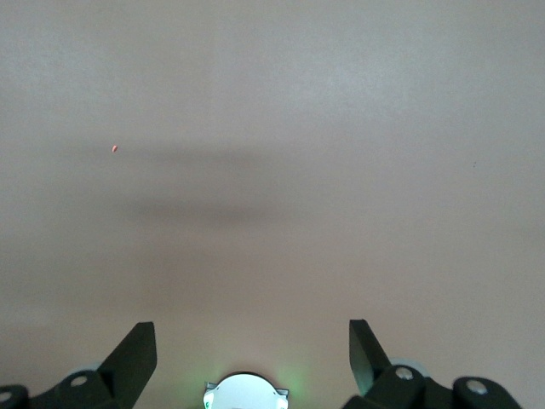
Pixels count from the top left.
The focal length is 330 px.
<question>Guess how far the point at (x=1, y=225) is from the lens. Use centimetres.</question>
<answer>roughly 65.0 centimeters</answer>
<question>How far is the point at (x=62, y=175) from me, looking through this camera? Use centimetres.</question>
<answer>roughly 61.6 centimeters</answer>
<question>Which is further off, the point at (x=360, y=385) or the point at (x=458, y=39)?</question>
<answer>the point at (x=458, y=39)</answer>
<question>Quick check: how far is the point at (x=240, y=57) from the point at (x=1, y=225)? Use centimetres.</question>
<answer>roughly 57.5 centimeters</answer>
<question>Tell me the distance from the camera to the point at (x=240, y=57). Use centimetres.</question>
<answer>roughly 54.3 centimeters</answer>
<question>Depth reading at the point at (x=362, y=60)? Use centimetres.</question>
<answer>roughly 53.6 centimeters</answer>
<question>I want to know how far the point at (x=190, y=340) is from the point at (x=360, y=385). Use centimetres.</question>
<answer>roughly 65.6 centimeters</answer>
